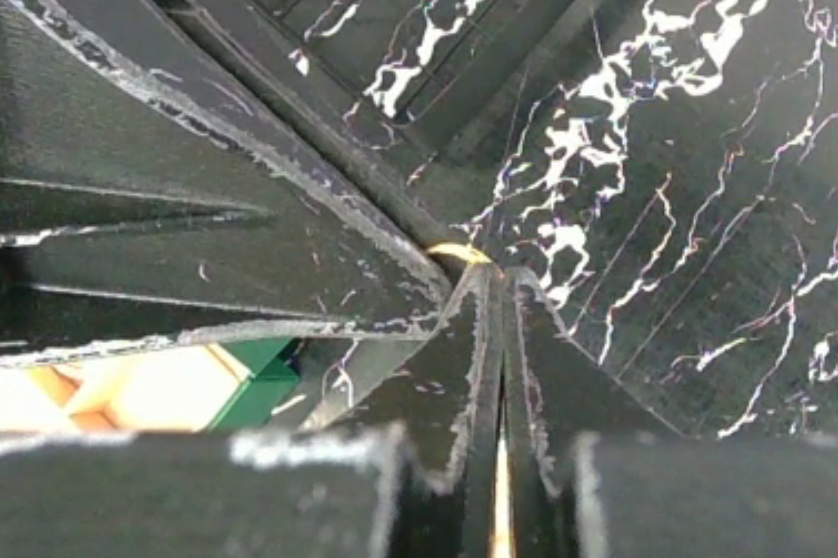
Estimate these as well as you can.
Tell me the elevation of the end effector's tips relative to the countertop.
About 30.2cm.
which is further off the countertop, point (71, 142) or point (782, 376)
Point (71, 142).
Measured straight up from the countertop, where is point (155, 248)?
About 32.6cm.
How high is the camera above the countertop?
About 45.0cm.
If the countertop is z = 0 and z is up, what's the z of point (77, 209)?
About 33.4cm.
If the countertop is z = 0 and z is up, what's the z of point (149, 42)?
About 34.9cm.
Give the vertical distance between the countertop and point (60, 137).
About 34.1cm.
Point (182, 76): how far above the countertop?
About 34.6cm.
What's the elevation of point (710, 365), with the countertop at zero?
About 0.0cm.
